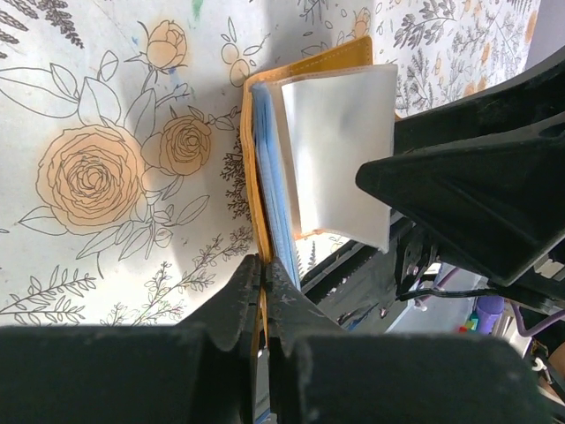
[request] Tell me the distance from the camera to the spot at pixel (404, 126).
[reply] about 209mm
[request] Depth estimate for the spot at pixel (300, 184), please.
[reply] about 206mm
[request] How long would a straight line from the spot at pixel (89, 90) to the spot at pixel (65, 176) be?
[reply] about 31mm
